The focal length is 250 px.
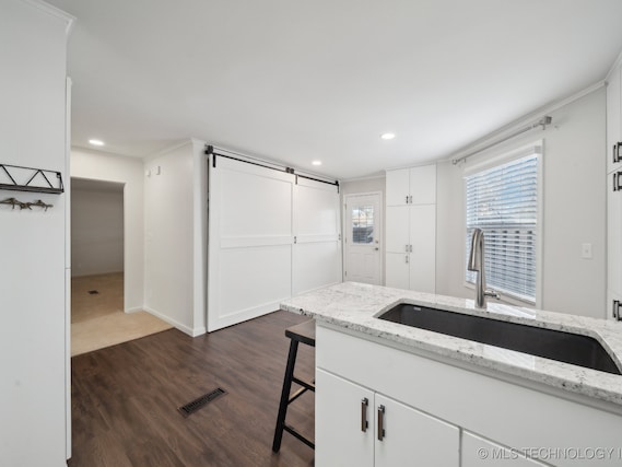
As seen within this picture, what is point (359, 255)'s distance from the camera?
17.8 ft

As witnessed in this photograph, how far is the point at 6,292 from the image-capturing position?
50.6 inches

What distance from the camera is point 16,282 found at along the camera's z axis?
131 centimetres

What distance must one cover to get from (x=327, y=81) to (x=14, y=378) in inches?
98.4

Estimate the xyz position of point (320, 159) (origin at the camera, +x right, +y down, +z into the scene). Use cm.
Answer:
(18, -120, 403)

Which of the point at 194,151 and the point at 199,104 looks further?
the point at 194,151

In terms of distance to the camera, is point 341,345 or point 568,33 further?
point 568,33

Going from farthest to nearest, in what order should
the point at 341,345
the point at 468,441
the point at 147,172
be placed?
1. the point at 147,172
2. the point at 341,345
3. the point at 468,441

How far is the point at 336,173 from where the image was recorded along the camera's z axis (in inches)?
196

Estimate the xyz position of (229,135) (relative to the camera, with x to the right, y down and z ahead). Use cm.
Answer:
(-97, -119, 308)

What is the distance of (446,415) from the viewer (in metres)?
0.81

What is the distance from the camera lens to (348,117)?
2.52m

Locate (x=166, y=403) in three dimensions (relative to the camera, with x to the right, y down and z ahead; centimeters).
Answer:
(-111, 132, 202)

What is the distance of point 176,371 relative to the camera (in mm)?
2458

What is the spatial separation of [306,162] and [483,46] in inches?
118

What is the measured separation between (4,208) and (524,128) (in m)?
3.85

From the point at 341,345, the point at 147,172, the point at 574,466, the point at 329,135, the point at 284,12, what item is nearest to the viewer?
the point at 574,466

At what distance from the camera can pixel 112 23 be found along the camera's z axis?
4.82 feet

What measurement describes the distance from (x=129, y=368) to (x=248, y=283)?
5.24 ft

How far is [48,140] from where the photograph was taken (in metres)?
1.39

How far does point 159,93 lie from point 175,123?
0.62 metres

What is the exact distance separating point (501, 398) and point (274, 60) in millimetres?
2091

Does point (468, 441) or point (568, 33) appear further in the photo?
point (568, 33)
